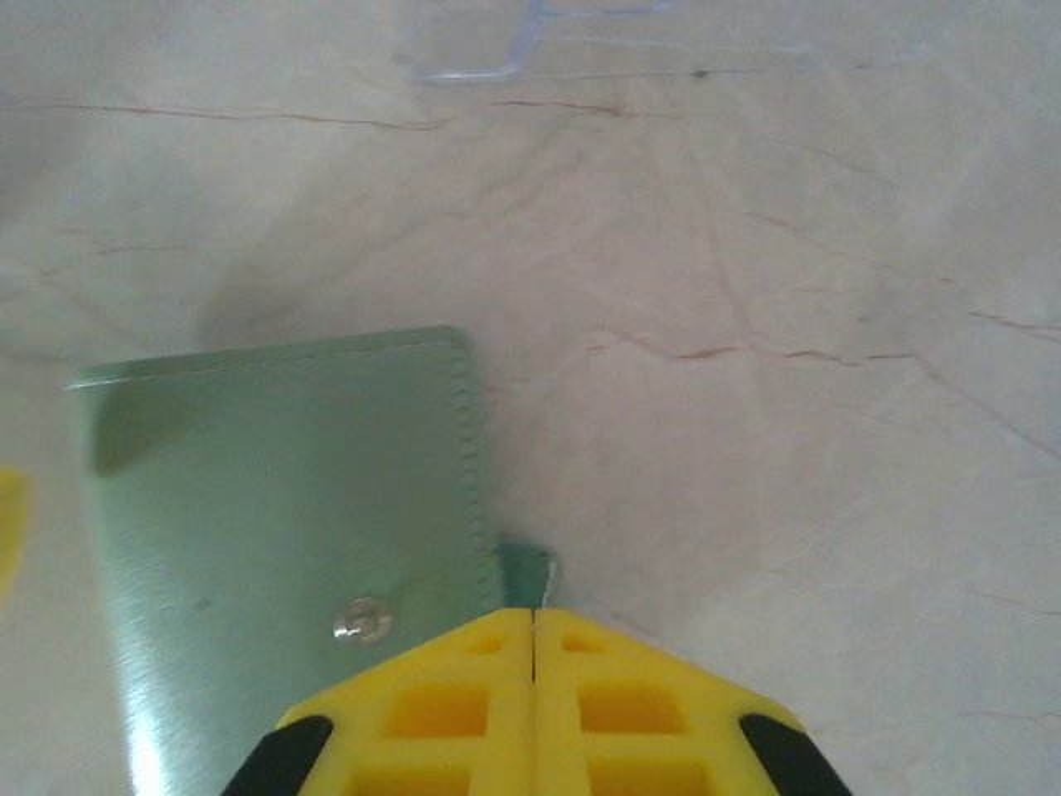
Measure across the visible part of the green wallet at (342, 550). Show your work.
Actual size ≈ 6.9 cm
Edges: (107, 587), (492, 527)
Size in the image = √((492 - 107)² + (587 - 527)²) = 390 px
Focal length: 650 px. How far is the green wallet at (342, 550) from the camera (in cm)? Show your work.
Distance from the camera = focal length × actual size / size in the image = 650 × 6.9 / 390 = 11.5 cm
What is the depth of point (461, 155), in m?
0.135
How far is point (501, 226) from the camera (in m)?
0.136
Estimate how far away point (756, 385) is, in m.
0.141
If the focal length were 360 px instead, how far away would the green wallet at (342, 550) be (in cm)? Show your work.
Distance from the camera = focal length × actual size / size in the image = 360 × 6.9 / 390 = 6.4 cm
